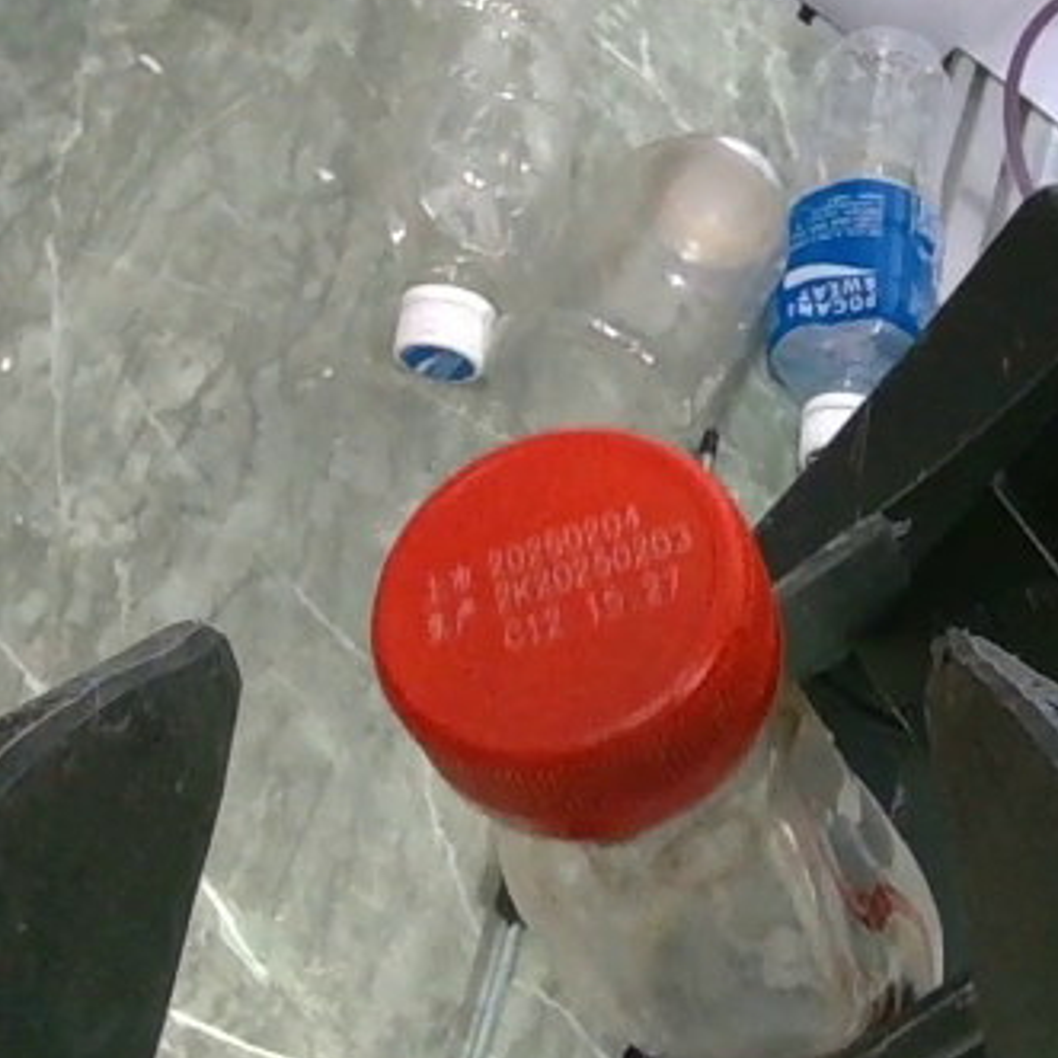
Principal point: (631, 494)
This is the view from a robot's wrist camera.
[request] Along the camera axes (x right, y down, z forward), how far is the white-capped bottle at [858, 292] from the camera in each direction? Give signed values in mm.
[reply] 84, -75, 515
